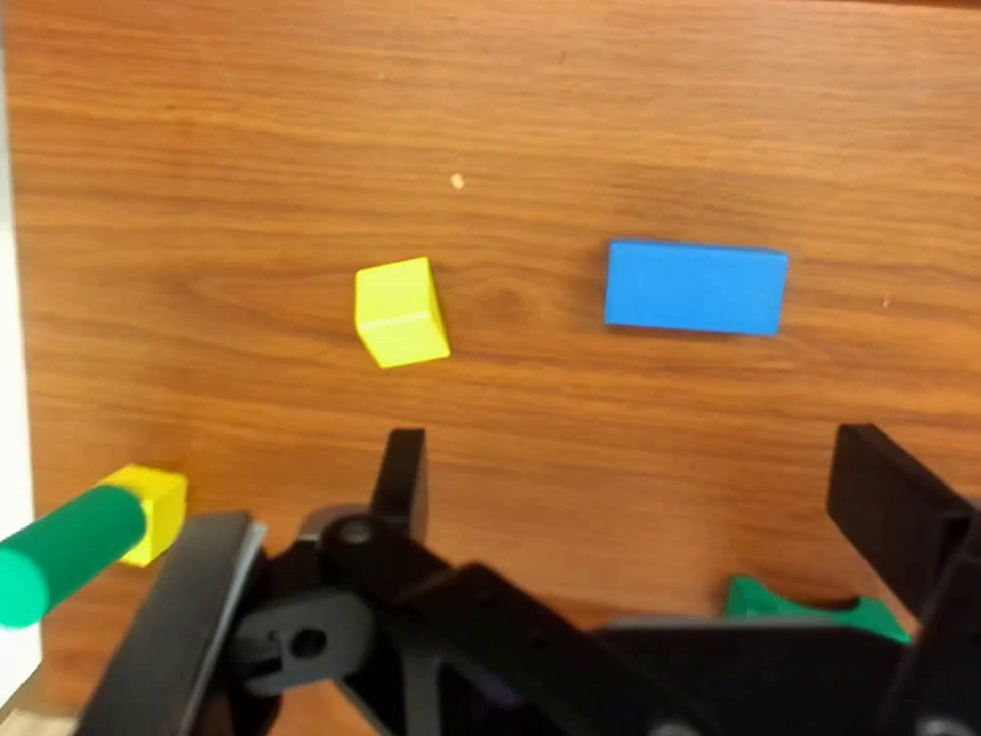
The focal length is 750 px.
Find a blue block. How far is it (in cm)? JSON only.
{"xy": [682, 287], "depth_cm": 27.5}
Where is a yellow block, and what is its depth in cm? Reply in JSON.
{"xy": [395, 310], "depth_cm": 29.0}
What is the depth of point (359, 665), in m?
0.115
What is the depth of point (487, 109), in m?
0.291
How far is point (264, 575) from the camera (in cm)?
10.9
